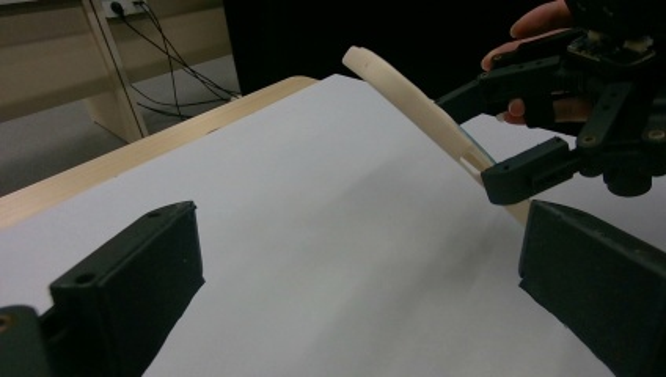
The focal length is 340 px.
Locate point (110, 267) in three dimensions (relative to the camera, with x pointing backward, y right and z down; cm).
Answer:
(-6.2, -4.0, 1.4)

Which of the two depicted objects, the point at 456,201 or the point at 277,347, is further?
the point at 456,201

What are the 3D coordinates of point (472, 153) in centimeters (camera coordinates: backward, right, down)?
(-16.7, 6.9, -1.8)

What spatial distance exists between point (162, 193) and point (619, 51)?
1.243ft

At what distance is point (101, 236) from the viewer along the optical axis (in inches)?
12.03

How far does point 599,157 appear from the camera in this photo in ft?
0.508

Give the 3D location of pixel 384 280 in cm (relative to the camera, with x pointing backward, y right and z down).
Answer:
(-26.9, 4.1, 7.2)

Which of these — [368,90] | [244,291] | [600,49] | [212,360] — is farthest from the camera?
[368,90]

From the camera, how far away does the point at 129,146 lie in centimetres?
46.8

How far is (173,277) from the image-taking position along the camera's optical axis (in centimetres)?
8.0

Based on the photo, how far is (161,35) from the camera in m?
1.491

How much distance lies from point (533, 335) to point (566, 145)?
0.145 m

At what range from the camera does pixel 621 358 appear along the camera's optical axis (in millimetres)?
68

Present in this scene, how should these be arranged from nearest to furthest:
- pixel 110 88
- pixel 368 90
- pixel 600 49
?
pixel 600 49
pixel 368 90
pixel 110 88

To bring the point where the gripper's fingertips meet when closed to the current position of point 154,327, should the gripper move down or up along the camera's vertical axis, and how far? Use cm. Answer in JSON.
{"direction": "down", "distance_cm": 2.3}

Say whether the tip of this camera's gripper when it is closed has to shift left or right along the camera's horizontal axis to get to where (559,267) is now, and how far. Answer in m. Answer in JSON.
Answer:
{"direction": "right", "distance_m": 0.045}

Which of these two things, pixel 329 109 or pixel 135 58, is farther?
pixel 135 58

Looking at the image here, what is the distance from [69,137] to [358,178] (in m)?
2.024

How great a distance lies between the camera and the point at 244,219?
1.061 ft

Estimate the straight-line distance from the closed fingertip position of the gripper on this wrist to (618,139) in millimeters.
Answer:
132

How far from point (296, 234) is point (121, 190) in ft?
0.656

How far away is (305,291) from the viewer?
0.260 meters

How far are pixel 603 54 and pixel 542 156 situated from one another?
7.5cm

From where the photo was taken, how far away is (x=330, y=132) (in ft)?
1.495

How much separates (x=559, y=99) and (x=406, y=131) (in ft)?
0.771

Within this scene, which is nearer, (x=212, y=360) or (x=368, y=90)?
(x=212, y=360)

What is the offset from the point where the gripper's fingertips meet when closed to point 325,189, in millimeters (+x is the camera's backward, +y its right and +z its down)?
(-246, -16, -7)
